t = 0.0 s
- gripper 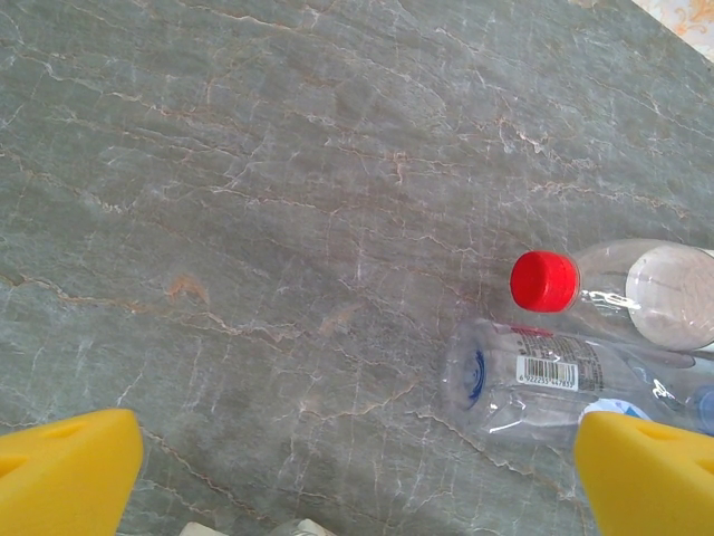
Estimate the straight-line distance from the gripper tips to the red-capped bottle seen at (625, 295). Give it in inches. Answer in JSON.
{"estimate_in": 7.5}
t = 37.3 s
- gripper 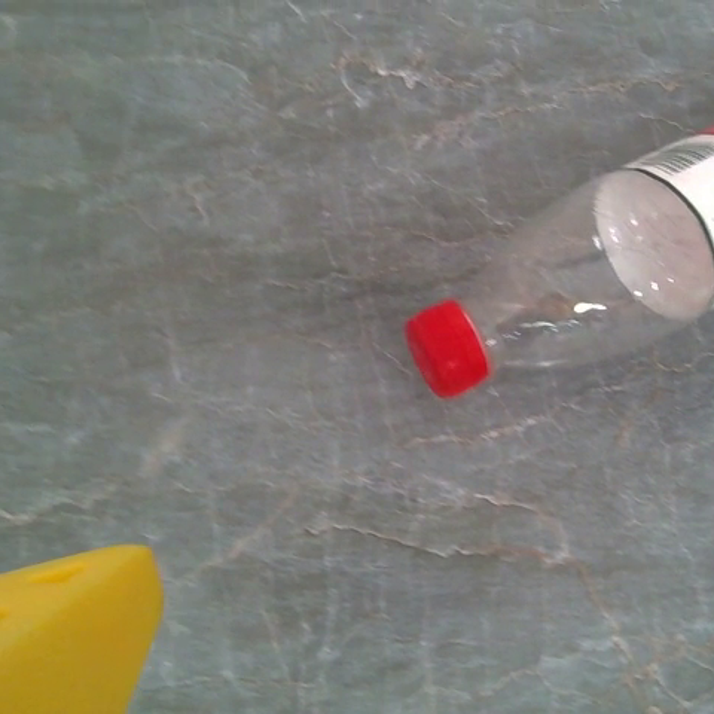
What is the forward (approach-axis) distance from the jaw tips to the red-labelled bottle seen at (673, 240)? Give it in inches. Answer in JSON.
{"estimate_in": 4.9}
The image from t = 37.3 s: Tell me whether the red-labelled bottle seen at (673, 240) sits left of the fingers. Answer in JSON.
{"estimate": false}
